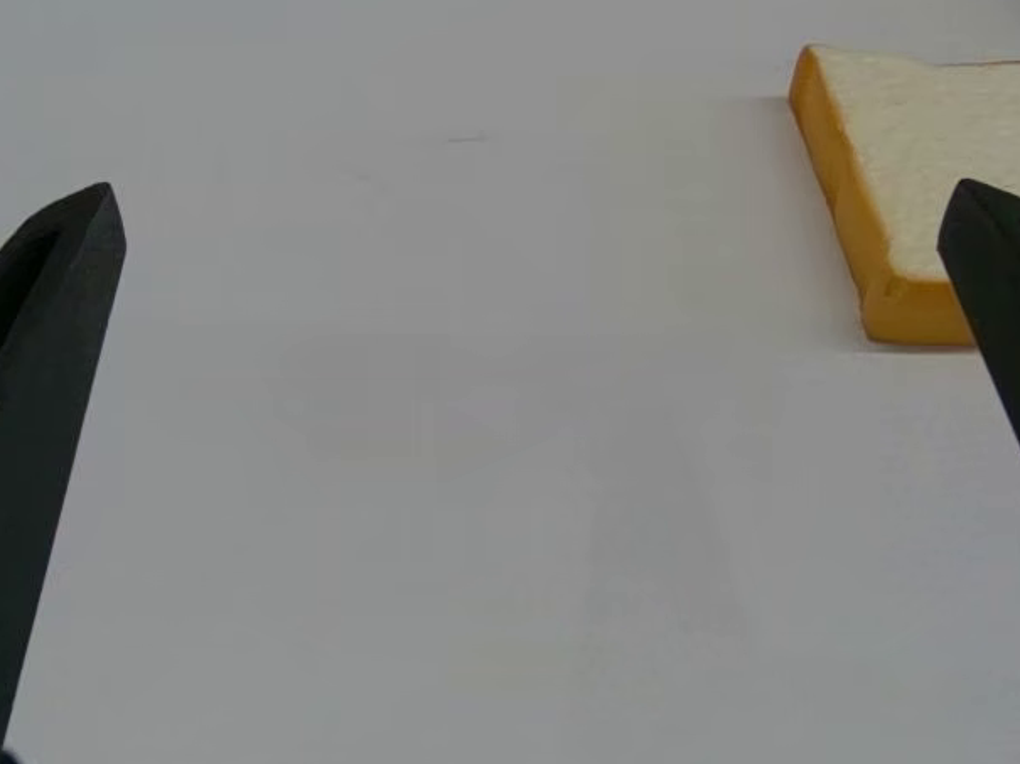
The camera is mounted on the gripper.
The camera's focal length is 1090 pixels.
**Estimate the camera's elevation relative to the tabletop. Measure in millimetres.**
184

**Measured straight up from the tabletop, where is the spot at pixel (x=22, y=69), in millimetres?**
0

